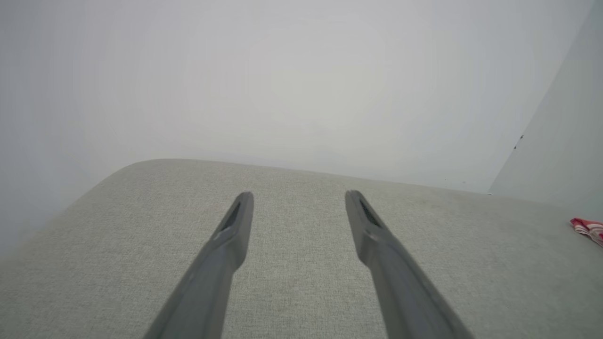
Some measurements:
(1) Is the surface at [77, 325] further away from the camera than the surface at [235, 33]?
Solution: no
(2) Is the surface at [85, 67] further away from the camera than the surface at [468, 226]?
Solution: yes
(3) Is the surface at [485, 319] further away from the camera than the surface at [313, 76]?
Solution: no
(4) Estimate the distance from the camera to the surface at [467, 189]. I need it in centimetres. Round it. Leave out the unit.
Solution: 76
